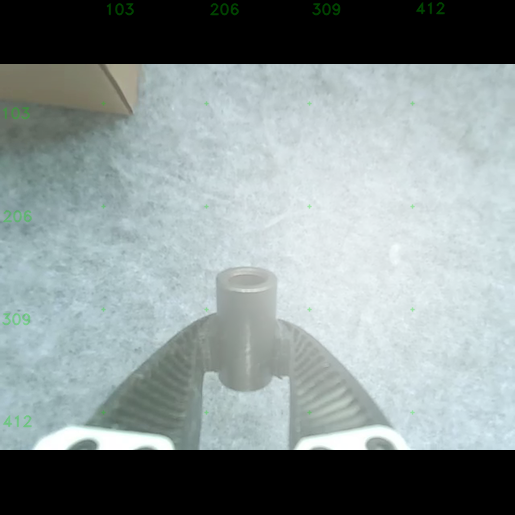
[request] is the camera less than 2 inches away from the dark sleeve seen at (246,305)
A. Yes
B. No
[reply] B. No
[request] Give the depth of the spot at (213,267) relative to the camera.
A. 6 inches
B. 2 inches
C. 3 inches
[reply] A. 6 inches
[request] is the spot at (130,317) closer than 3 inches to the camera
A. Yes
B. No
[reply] B. No
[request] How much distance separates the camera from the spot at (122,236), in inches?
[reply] 6 inches
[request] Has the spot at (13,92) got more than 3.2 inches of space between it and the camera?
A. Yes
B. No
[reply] A. Yes
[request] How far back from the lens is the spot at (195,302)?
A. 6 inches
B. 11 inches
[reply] A. 6 inches
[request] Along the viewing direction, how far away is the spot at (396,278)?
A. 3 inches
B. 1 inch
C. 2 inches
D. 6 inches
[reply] D. 6 inches
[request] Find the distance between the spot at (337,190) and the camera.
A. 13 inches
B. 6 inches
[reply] B. 6 inches
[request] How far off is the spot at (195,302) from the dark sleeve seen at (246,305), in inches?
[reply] 2 inches
